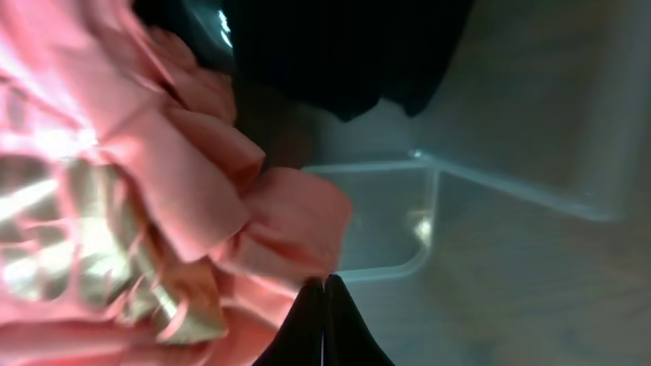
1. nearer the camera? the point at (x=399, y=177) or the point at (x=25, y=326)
The point at (x=25, y=326)
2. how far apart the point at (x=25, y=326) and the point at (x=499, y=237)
24.1 centimeters
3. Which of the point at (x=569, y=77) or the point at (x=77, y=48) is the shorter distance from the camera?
The point at (x=77, y=48)
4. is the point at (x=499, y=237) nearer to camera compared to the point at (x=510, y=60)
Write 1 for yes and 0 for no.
0
